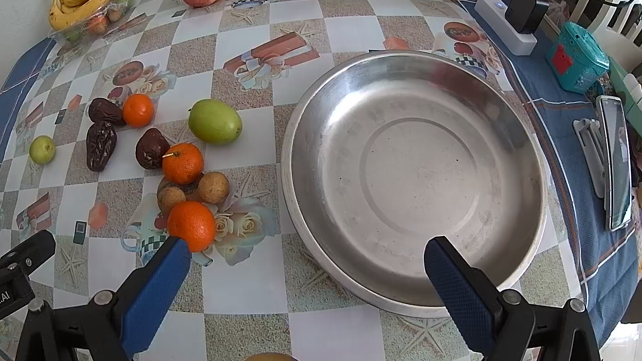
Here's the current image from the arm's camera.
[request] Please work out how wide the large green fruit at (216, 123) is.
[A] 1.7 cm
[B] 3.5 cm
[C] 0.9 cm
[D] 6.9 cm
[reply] [B]
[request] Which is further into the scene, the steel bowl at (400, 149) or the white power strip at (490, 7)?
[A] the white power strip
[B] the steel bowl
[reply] [A]
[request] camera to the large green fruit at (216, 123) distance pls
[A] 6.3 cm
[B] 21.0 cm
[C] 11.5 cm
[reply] [B]
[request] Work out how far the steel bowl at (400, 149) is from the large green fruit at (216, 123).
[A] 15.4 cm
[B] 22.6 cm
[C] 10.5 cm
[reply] [A]
